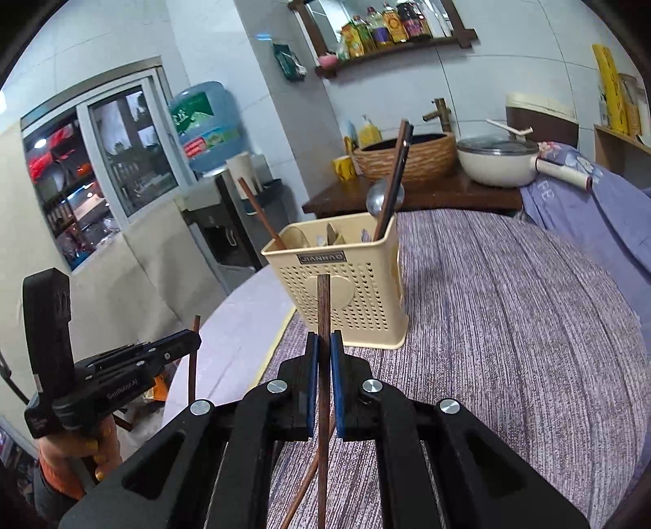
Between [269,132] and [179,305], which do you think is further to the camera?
[179,305]

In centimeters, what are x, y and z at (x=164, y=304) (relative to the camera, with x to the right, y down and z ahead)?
(-75.1, 13.9, 98.6)

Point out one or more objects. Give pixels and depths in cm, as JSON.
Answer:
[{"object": "white pan", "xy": [496, 163], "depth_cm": 50.9}, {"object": "caddy", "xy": [358, 293], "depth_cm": 26.1}]

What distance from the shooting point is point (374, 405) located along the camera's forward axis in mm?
73

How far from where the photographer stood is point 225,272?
1.198 meters

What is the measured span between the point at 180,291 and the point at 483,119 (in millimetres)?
1577

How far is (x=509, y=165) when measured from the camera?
49.0 centimetres

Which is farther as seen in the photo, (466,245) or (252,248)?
(252,248)

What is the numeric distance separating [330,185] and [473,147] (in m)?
0.683

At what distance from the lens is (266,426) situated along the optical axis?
0.062m

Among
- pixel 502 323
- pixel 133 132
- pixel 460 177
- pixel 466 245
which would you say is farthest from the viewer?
pixel 133 132

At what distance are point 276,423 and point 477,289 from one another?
35.3 centimetres

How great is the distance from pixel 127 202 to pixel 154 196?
0.145 metres

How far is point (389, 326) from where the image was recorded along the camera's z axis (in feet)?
0.916

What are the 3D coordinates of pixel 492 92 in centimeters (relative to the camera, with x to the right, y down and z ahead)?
(68.8, -74.6, 64.1)

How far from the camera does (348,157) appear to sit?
1.067m

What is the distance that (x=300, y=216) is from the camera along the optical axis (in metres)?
1.107

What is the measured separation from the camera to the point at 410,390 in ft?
0.794
